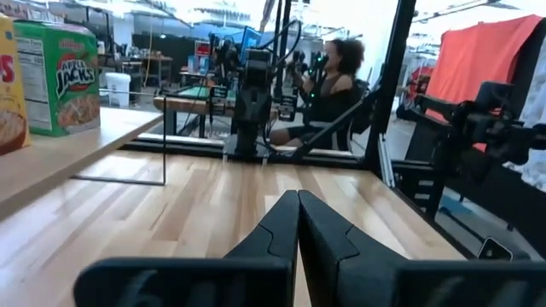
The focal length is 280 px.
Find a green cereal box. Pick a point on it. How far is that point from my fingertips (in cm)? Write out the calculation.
Where the fingertips would meet: at (300, 204), depth ≈ 11.0 cm
Green cereal box: at (55, 45), depth ≈ 30.9 cm
Ahead = object depth - fingertip depth = 30.9 - 11.0 = 19.9 cm
Right of the fingertips ≈ -25.8 cm
Down from the fingertips ≈ -14.4 cm
Distance = √(ahead² + right² + down²) = √(19.9² + (-25.8)² + (-14.4)²) = 35.6 cm
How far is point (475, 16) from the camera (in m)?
3.588
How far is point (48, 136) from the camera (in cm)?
32.5
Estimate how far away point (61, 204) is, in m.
0.458
